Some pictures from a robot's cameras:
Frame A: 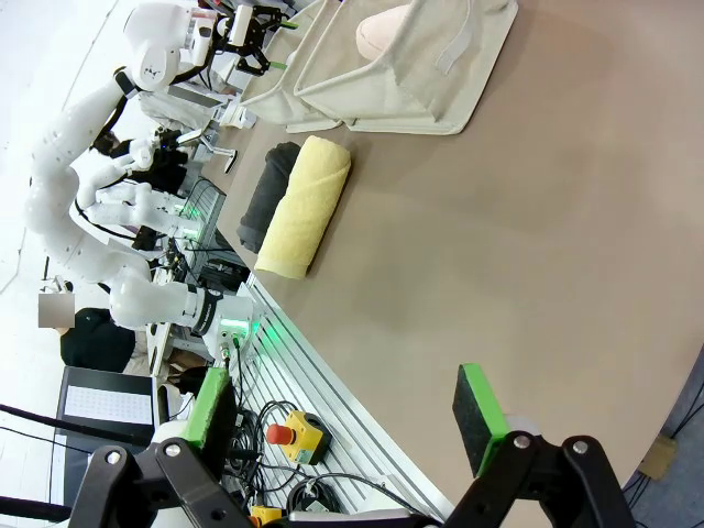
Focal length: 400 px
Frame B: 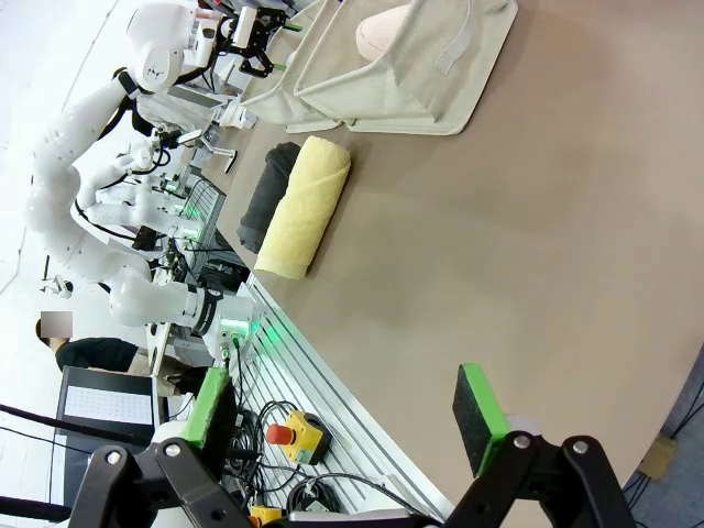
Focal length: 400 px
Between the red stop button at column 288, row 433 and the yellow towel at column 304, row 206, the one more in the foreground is the yellow towel.
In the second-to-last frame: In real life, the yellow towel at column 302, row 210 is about 21.0cm long.
